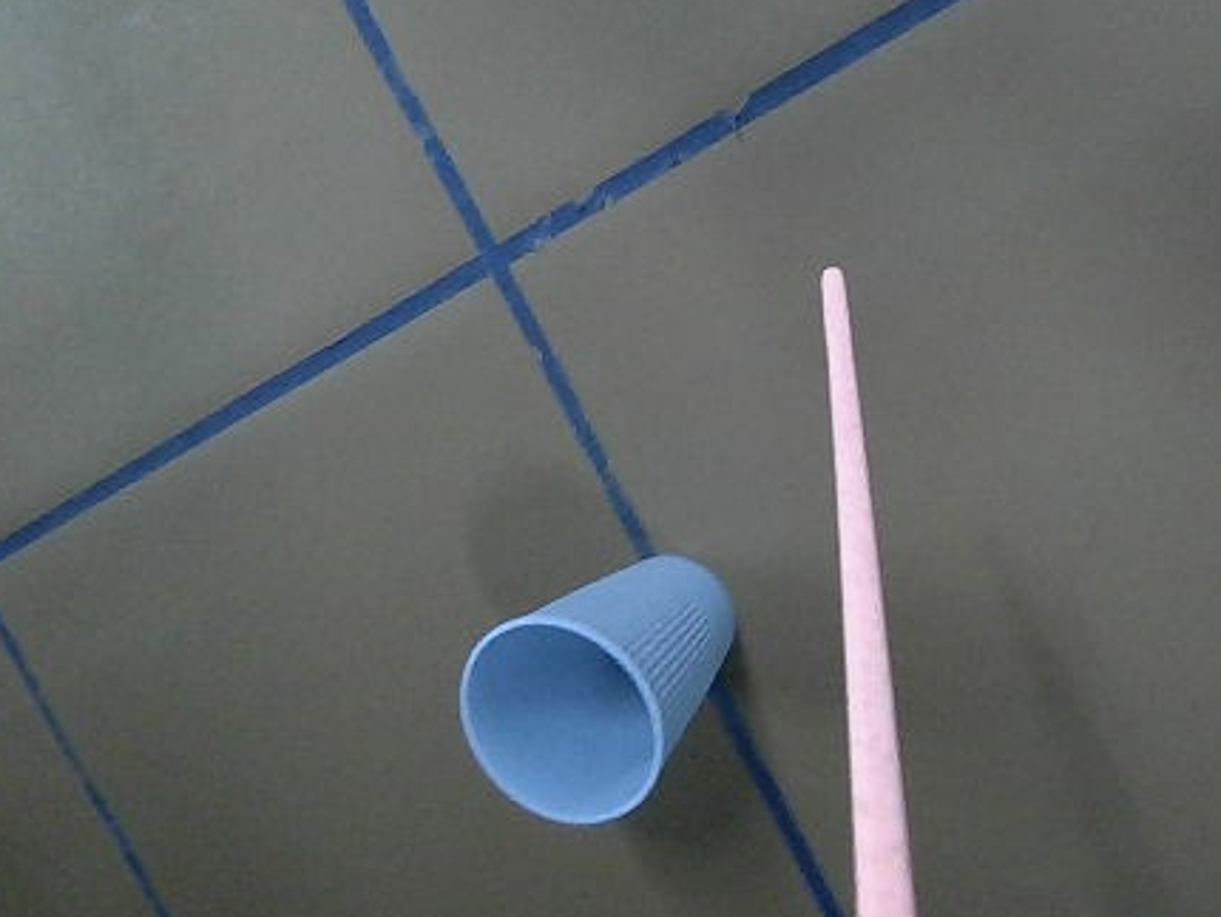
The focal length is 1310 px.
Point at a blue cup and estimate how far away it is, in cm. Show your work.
Pixel: (586, 691)
Edge pixels: (516, 799), (654, 557)
Apparent span = √((654 - 516)² + (799 - 557)²) = 279 px
Real span ≈ 11.2 cm
Distance = focal length × real span / apparent span = 1310 × 11.2 / 279 = 52.6 cm
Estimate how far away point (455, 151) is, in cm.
55.9
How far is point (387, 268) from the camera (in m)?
0.586
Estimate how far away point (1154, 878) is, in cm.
53.0
